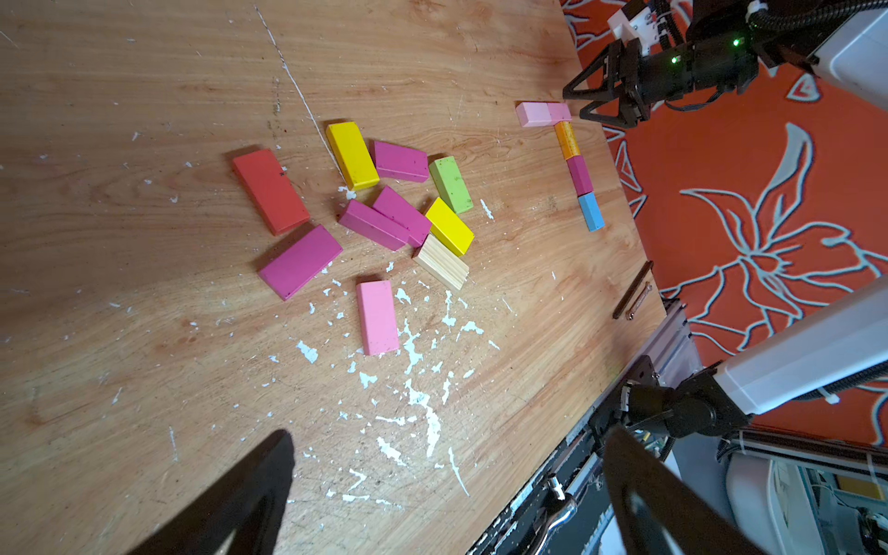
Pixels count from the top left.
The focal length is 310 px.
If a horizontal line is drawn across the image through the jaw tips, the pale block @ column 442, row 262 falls above it.
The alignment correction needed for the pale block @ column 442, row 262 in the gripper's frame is 0.6 cm left and 5.3 cm down.
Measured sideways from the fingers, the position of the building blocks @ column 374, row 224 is 6.5 cm left.
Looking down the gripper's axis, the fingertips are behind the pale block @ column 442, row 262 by 22.8 cm.
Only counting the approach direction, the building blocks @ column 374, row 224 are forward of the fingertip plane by 20.1 cm.
